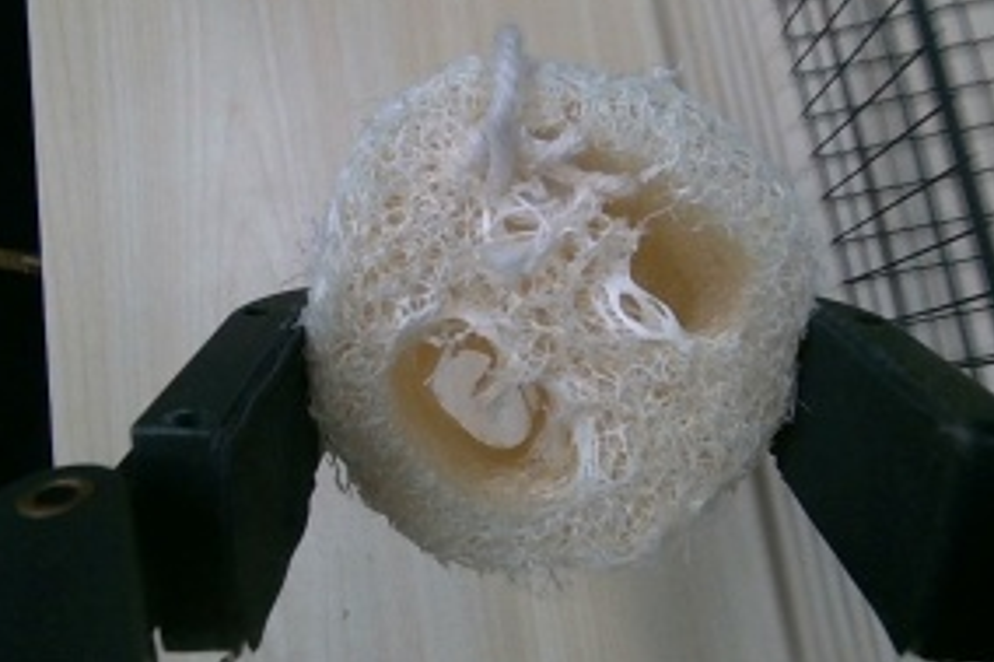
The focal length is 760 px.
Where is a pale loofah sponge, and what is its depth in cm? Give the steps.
Position in the image: (565, 260)
Endpoints: (481, 570), (626, 79)
Size in pixels = sqrt((626 - 481)**2 + (570 - 79)**2) = 512 px
Actual size ~ 5.0 cm
Depth = focal length * actual size / size in pixels = 760 * 5.0 / 512 = 7.4 cm
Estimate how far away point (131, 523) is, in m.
0.060
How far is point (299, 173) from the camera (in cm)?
24.5
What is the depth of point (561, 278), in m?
0.071
